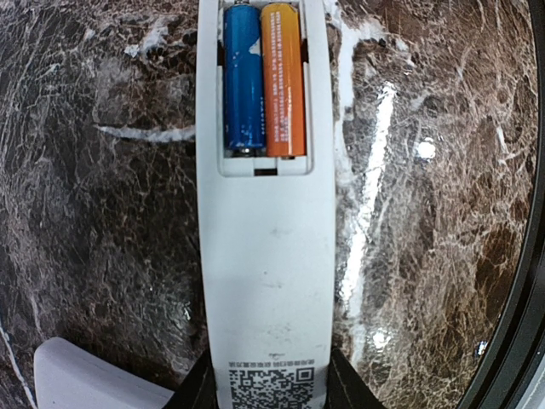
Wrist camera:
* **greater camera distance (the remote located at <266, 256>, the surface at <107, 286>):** the surface at <107, 286>
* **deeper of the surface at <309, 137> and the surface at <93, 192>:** the surface at <93, 192>
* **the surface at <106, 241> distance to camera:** 9.4 centimetres
